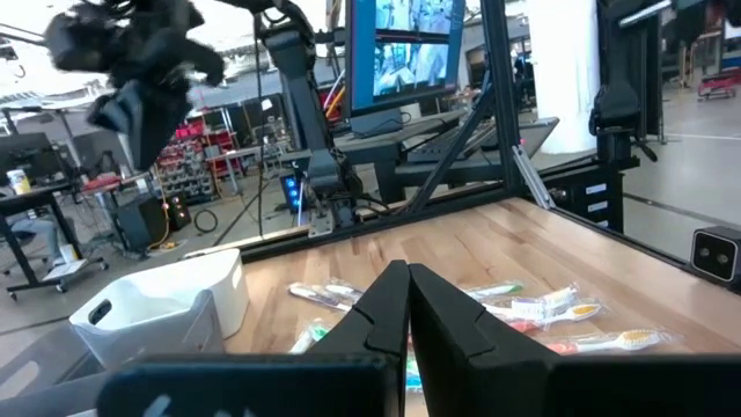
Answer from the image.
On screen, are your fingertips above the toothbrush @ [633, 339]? Yes.
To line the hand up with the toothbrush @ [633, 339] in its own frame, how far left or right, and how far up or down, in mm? It's 214 millimetres right and 157 millimetres down in the gripper's frame.
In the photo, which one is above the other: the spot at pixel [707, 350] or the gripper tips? In the photo, the gripper tips are above the spot at pixel [707, 350].
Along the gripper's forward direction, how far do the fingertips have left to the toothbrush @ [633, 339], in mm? 167 millimetres or so.
